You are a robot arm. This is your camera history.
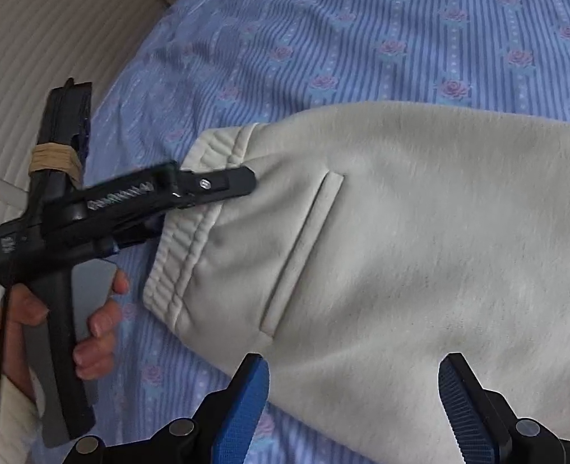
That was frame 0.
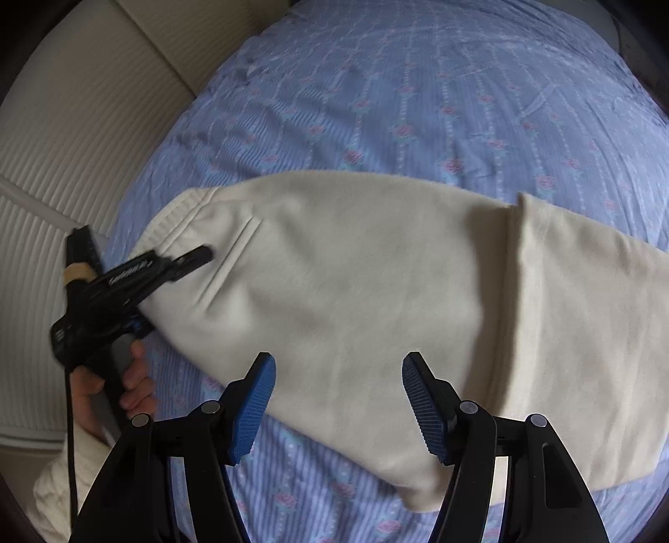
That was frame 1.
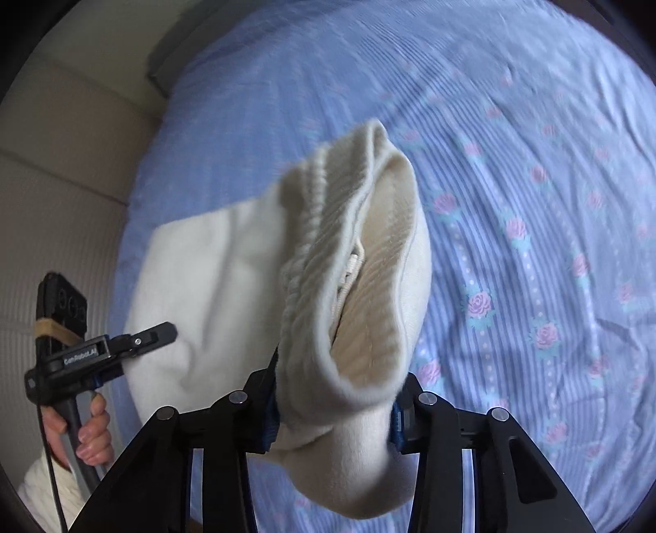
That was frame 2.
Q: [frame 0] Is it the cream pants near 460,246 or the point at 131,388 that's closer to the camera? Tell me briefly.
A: The cream pants near 460,246, I think.
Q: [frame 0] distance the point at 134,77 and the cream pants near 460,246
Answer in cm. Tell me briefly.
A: Around 48.8 cm.
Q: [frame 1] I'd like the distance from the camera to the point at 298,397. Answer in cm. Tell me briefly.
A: Depth: 17.7 cm.
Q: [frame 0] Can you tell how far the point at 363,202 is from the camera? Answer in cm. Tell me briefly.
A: About 20.4 cm.
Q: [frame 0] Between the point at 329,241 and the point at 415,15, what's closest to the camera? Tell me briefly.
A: The closer one is the point at 329,241.
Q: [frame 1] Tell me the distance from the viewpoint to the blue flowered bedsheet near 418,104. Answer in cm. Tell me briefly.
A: Looks like 24.3 cm.
